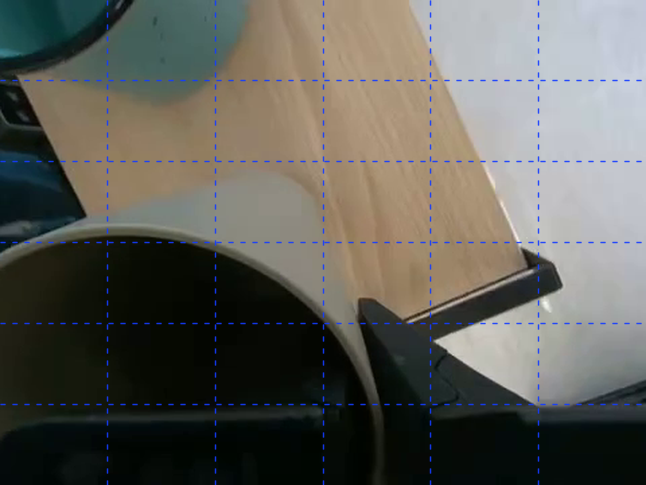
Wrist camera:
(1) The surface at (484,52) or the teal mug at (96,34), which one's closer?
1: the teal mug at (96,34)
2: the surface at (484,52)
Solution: 1: the teal mug at (96,34)
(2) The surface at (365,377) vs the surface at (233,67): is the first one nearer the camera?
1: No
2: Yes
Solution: 2: Yes
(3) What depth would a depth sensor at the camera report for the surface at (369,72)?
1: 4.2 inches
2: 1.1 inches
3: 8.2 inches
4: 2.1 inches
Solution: 3: 8.2 inches
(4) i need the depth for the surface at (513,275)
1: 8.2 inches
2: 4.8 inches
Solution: 1: 8.2 inches
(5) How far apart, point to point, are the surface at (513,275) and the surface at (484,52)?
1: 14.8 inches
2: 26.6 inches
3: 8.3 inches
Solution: 3: 8.3 inches
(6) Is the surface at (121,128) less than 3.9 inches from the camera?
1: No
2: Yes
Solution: 1: No
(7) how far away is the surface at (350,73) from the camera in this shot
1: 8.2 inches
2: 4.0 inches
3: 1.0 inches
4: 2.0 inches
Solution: 1: 8.2 inches
